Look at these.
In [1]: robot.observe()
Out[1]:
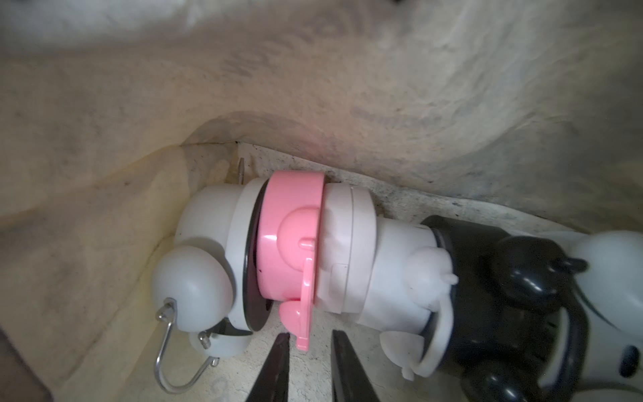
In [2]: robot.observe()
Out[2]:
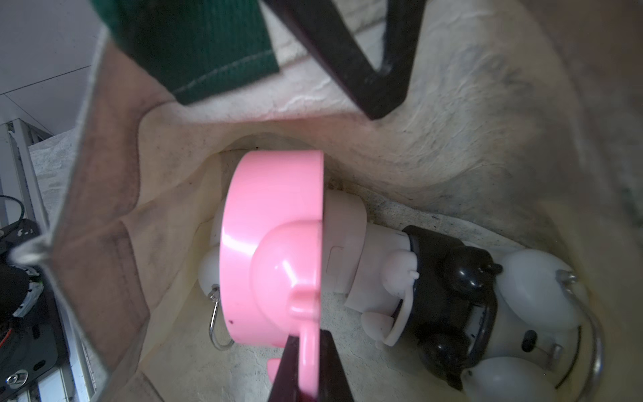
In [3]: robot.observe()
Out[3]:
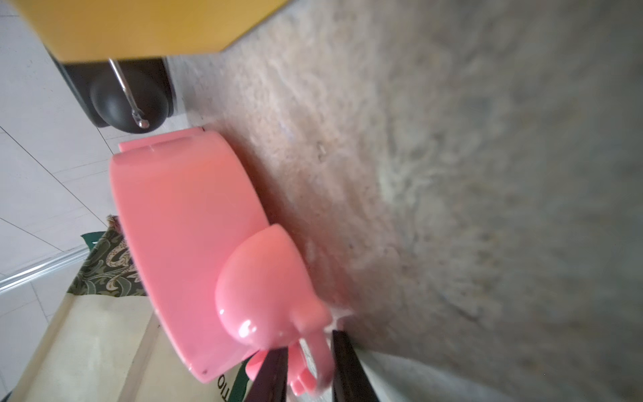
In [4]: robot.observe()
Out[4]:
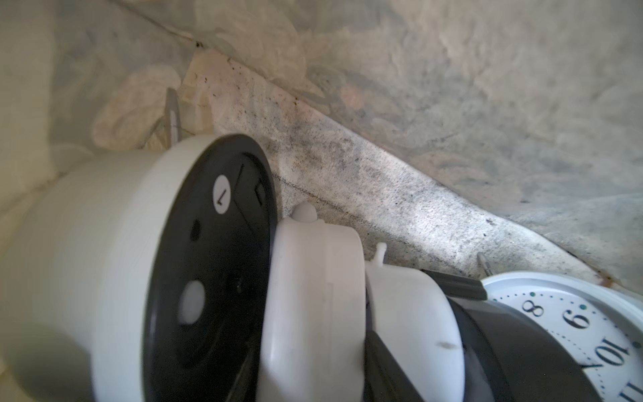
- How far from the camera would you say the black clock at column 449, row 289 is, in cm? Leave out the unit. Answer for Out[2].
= 16.4
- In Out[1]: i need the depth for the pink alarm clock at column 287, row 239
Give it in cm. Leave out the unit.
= 13.0
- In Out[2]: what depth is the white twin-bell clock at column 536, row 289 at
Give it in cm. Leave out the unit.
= 14.2
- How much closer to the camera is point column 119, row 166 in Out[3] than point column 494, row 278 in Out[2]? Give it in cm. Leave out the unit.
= 8.1
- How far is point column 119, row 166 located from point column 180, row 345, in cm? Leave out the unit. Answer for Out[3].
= 5.9
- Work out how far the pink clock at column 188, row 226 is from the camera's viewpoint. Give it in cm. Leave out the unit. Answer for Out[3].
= 7.4
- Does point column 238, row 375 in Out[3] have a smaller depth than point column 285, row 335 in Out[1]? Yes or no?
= no
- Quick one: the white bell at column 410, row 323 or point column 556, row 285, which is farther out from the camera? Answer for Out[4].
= point column 556, row 285
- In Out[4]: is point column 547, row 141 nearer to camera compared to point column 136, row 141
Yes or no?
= yes
